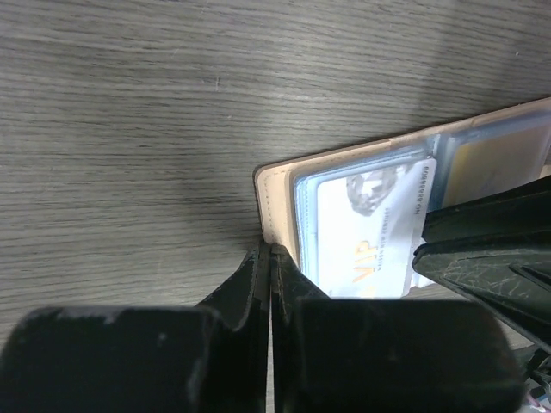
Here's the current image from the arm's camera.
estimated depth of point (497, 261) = 130 millimetres
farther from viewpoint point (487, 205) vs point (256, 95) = point (487, 205)
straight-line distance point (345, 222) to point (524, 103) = 105 millimetres
